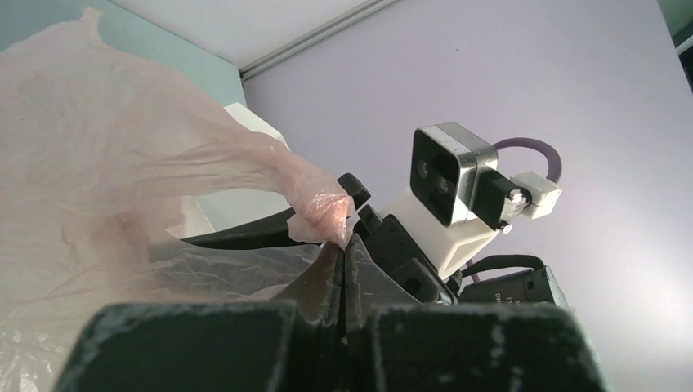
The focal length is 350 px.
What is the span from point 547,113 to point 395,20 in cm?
42.7

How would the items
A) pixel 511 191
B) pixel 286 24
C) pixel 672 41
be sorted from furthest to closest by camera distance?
1. pixel 286 24
2. pixel 672 41
3. pixel 511 191

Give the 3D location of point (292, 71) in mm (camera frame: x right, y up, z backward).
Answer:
(-159, 356, -992)

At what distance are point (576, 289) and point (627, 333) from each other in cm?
12.0

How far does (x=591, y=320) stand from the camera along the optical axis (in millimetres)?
726

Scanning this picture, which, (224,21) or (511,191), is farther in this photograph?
(224,21)

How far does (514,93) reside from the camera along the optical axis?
776 millimetres

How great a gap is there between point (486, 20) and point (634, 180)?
463 millimetres

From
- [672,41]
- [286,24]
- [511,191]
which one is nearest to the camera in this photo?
[511,191]

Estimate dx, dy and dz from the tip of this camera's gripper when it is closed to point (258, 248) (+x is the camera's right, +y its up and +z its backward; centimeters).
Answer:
(-4.4, -0.9, -3.0)

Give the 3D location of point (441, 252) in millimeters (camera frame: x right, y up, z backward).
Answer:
(48, -29, -181)

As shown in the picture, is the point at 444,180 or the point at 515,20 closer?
the point at 444,180

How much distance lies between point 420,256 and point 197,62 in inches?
33.40

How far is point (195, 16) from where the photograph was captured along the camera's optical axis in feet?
2.50

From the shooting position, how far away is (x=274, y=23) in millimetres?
866

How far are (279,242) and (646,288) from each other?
0.82 meters

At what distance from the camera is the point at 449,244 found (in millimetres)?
179

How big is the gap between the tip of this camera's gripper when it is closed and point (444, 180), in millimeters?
61

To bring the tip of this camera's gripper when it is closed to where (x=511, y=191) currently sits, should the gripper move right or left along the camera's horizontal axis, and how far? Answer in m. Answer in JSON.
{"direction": "right", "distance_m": 0.076}

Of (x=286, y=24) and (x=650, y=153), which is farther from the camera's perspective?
(x=286, y=24)

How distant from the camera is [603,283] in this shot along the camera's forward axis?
716mm

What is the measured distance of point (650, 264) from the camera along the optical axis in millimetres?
685

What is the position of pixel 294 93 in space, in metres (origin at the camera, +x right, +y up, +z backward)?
(-0.151, 0.293, -0.990)

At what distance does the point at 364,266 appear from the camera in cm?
10.1

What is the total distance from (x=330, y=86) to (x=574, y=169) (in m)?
0.62

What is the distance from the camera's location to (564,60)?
2.420 feet

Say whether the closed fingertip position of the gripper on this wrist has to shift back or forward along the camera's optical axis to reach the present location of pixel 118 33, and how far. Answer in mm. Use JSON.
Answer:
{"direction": "forward", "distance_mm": 501}
